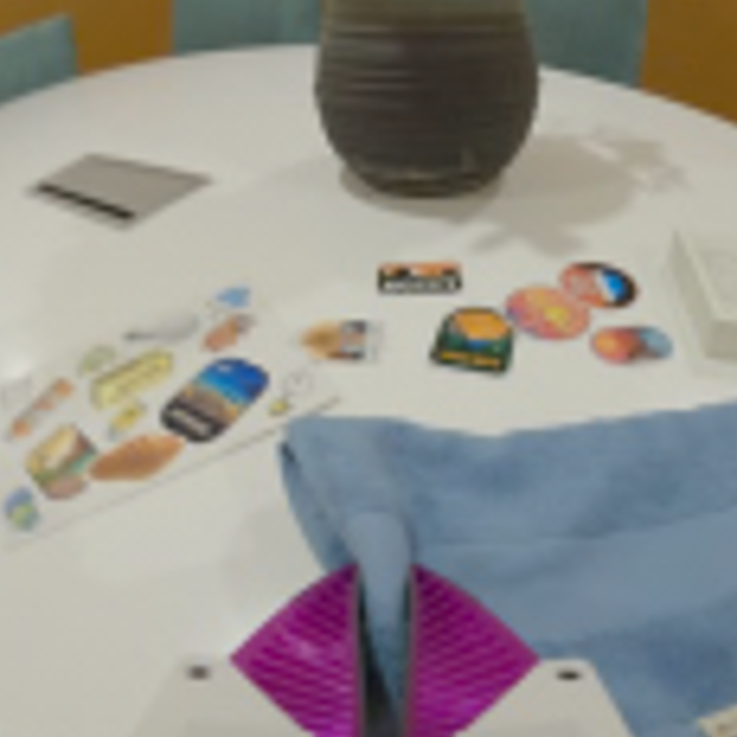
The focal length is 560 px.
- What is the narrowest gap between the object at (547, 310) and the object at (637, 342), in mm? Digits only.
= 9
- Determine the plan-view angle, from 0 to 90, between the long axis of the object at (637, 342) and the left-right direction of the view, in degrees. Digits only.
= 6
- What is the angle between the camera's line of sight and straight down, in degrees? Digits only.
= 47
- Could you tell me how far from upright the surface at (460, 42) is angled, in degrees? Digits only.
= 16
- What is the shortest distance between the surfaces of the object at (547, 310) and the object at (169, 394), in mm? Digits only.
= 124
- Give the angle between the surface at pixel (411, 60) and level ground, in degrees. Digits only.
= 75
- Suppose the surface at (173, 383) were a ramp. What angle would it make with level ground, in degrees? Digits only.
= 0
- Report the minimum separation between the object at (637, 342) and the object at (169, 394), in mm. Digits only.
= 161
